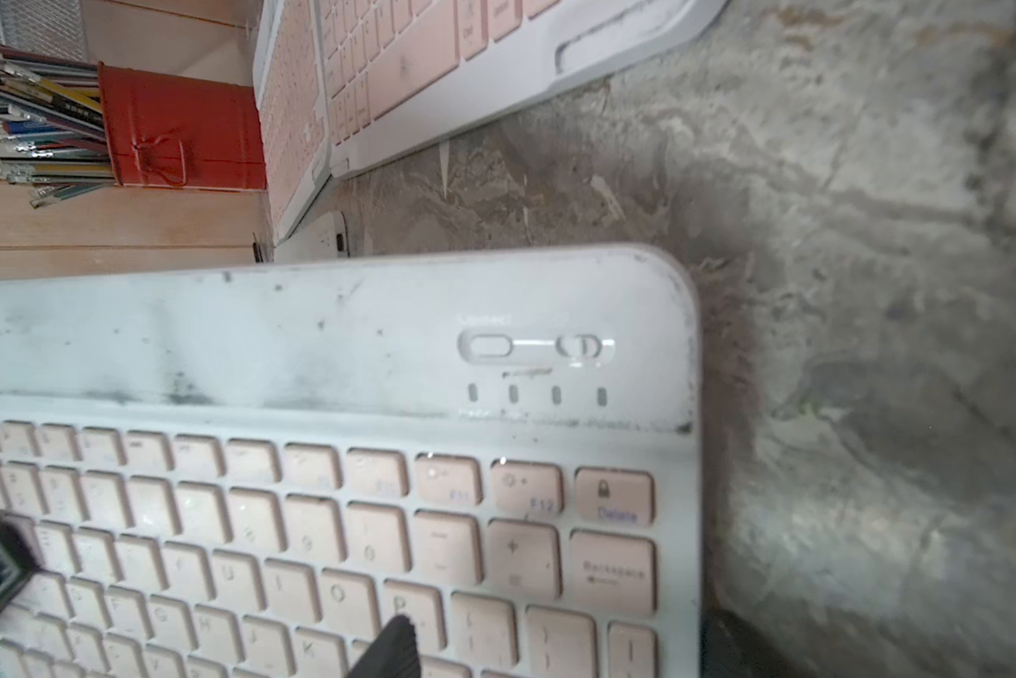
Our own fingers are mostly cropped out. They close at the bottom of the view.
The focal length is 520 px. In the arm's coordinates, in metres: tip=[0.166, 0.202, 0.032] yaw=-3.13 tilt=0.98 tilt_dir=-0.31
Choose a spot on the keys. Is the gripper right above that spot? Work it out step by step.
Keys: pixel (339, 534)
Spot straight below the gripper: (605, 626)
Error right in the picture ≈ -0.055 m
Error up in the picture ≈ 0.005 m
Picture right, in the arm's axes = (cos(yaw), sin(yaw)) = (cos(-3.13), sin(-3.13)) = (-1.000, -0.012)
Picture up, in the arm's axes = (-sin(yaw), cos(yaw)) = (0.012, -1.000)
Move = error right × picture right + error up × picture up = -0.055 × (-1.000, -0.012) + 0.005 × (0.012, -1.000) = (0.055, -0.004) m
Goal = tip + move = (0.166, 0.202) + (0.055, -0.004) = (0.221, 0.198) m
Distance to move = √(0.055² + (-0.004)²) = 0.055 m
Lined up (within 0.02 m)? 0.055 ≥ 0.02, so no
